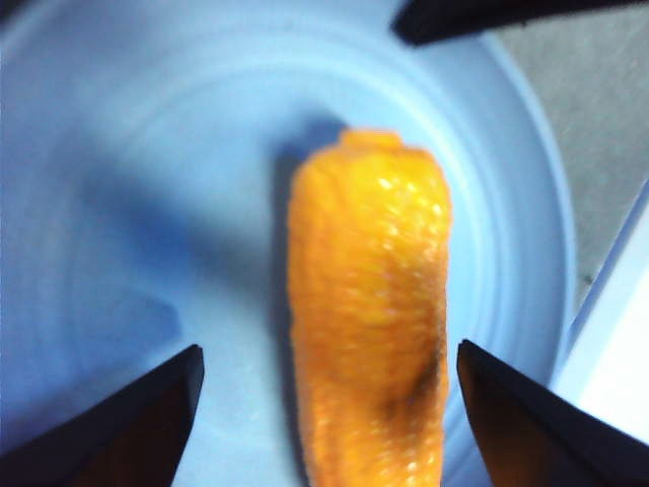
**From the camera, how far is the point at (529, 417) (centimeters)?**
8.5 centimeters.

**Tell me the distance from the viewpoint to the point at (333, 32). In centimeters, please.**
16.2 centimeters.

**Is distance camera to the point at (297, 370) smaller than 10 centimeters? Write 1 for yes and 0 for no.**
0

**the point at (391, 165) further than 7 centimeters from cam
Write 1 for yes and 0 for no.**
1

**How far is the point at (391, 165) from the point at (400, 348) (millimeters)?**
53 millimeters.

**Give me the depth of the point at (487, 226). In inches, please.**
8.5 inches.

